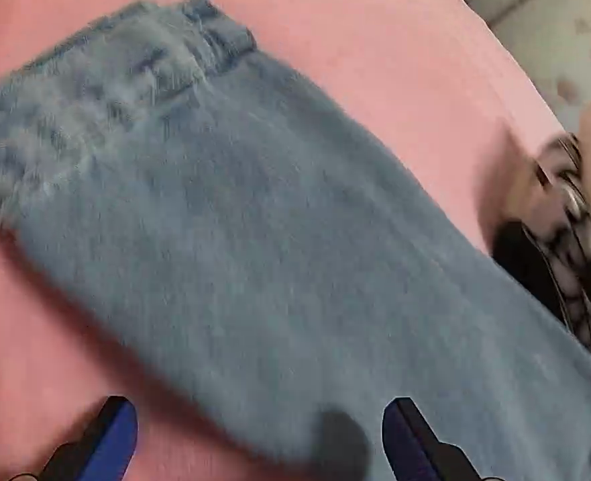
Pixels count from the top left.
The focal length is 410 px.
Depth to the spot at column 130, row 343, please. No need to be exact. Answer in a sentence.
The spot at column 130, row 343 sits about 96 millimeters away.
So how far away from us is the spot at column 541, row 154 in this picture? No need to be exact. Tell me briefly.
312 millimeters or so.
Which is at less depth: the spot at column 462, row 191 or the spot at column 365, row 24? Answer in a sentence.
The closer one is the spot at column 462, row 191.
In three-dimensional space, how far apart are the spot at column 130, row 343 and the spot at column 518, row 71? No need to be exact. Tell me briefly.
Looks like 1210 millimeters.
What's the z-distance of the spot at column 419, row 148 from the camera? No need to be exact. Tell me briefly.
Estimated at 252 millimeters.
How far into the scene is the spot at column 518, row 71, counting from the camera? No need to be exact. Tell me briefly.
966 millimeters, roughly.
